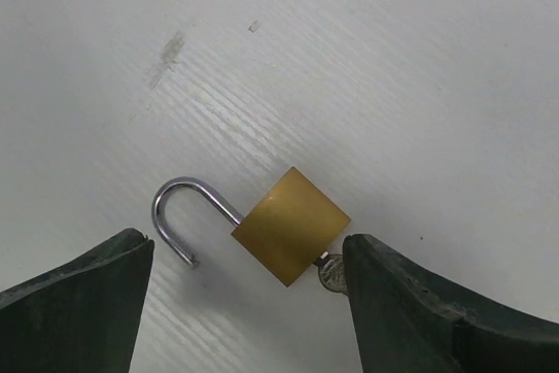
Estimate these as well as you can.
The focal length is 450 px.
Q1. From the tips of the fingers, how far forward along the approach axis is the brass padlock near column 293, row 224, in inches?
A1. About 0.6 inches.

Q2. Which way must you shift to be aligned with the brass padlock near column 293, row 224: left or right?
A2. Right.

